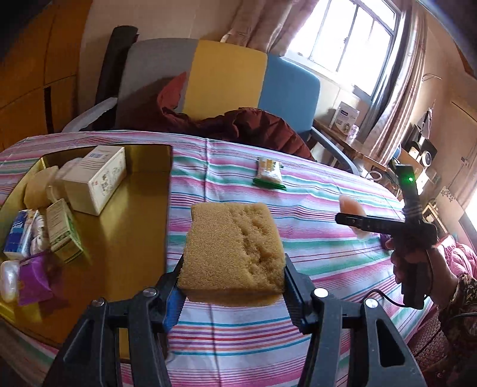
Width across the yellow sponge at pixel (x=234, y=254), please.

It's about 5.6 cm across.

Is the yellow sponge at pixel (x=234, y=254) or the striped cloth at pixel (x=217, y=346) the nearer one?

I'd say the yellow sponge.

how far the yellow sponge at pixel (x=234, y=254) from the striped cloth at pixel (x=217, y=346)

About 10.5 cm apart.

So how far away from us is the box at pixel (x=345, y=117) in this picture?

About 102.2 cm from the camera.

